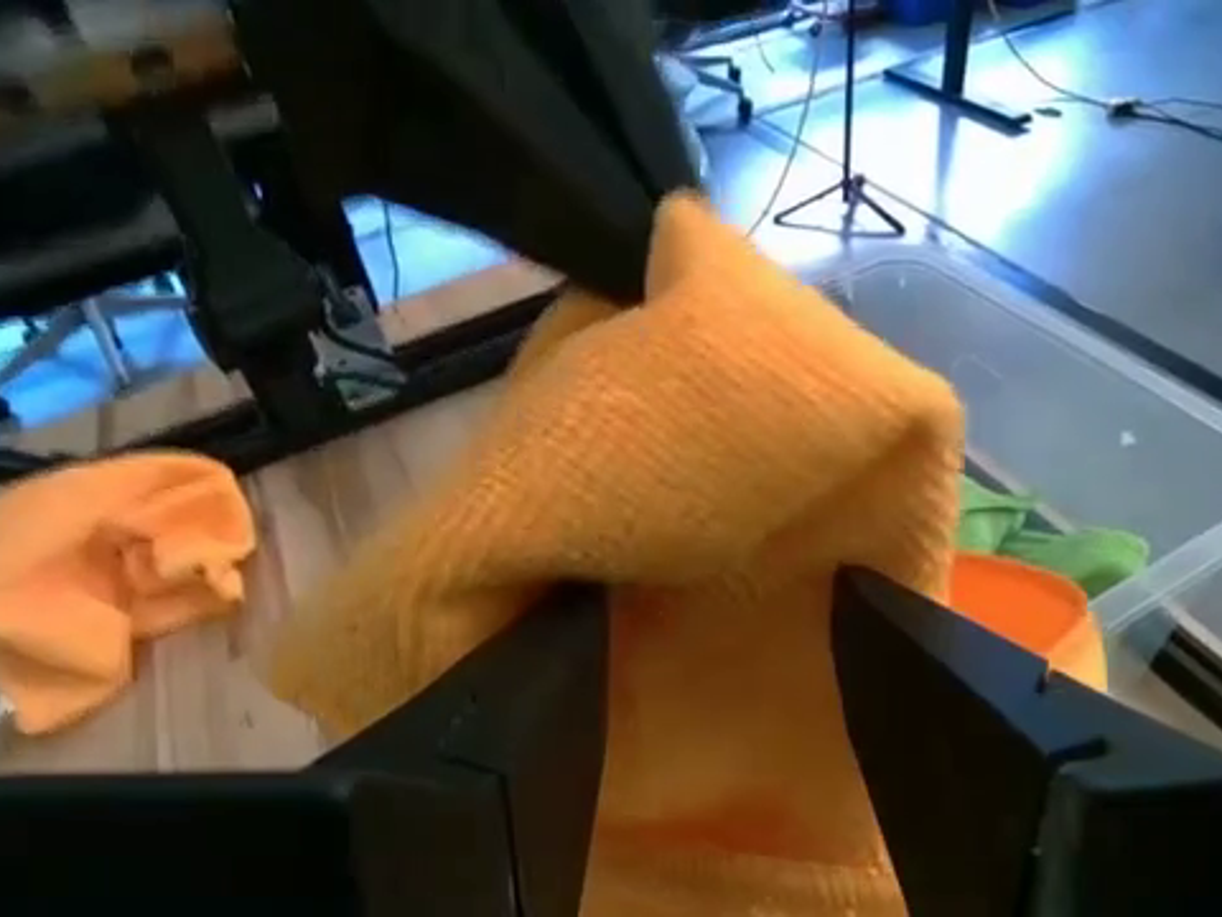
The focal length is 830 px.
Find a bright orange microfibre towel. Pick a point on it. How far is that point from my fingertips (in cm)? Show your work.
Where the fingertips would meet: at (734, 601), depth: about 10.9 cm
Bright orange microfibre towel: at (82, 564), depth: about 53.5 cm
Ahead = object depth - fingertip depth = 53.5 - 10.9 = 42.6 cm
Right of the fingertips: about -38.4 cm
Down from the fingertips: about 4.9 cm
Total distance = sqrt(ahead^2 + right^2 + down^2) = sqrt(42.6^2 + (-38.4)^2 + 4.9^2) = 57.6 cm
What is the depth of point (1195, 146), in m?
2.748
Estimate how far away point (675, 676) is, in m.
0.118
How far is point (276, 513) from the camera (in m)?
0.611
